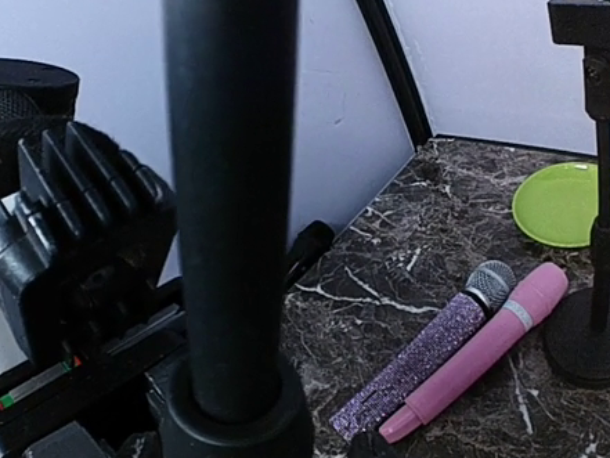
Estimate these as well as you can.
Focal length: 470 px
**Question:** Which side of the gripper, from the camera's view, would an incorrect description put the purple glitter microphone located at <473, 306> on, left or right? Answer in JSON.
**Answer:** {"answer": "left"}

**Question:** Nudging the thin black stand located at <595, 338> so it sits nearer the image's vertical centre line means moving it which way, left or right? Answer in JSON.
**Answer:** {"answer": "left"}

